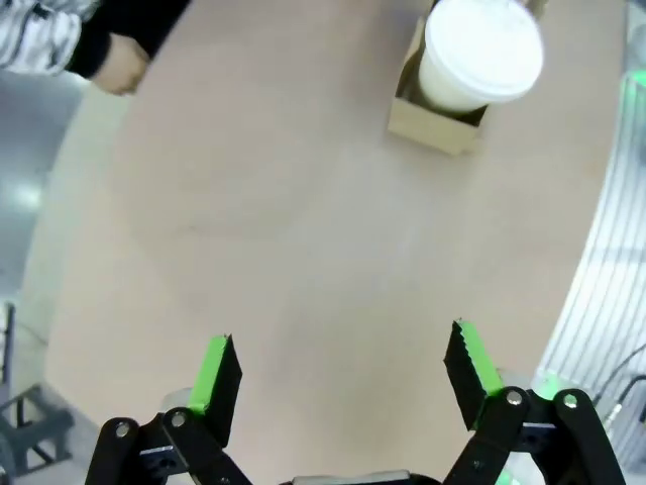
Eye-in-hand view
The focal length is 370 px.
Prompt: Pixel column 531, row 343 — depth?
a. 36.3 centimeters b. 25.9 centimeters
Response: a

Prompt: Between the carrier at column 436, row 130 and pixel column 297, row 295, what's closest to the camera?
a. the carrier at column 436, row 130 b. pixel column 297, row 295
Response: a

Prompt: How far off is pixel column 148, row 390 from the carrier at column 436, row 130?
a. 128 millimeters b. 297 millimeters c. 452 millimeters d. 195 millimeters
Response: c

